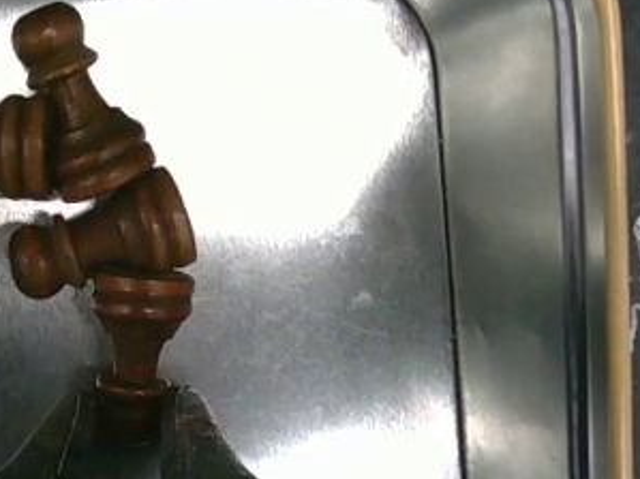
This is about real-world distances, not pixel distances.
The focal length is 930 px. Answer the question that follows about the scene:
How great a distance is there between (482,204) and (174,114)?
52mm

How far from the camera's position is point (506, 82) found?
5.48 inches

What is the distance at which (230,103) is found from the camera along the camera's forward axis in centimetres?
15.3

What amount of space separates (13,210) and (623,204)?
0.089 meters

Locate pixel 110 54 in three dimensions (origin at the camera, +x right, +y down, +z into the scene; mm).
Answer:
(-34, -30, 147)

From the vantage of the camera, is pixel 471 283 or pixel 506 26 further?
pixel 471 283

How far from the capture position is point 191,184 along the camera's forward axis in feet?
0.500

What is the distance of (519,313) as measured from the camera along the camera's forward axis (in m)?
0.146

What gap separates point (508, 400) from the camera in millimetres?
156

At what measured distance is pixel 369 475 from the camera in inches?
6.43

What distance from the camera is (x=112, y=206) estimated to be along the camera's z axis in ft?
0.442

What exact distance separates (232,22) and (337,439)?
72 millimetres

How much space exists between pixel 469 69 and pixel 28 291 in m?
0.078

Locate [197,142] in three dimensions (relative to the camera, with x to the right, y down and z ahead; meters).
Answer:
(-0.020, -0.016, 0.152)

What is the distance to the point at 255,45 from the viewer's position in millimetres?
154

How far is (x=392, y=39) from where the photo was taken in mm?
160

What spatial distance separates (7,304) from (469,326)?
0.257 ft

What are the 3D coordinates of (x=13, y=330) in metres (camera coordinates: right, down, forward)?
(-0.050, 0.015, 0.146)
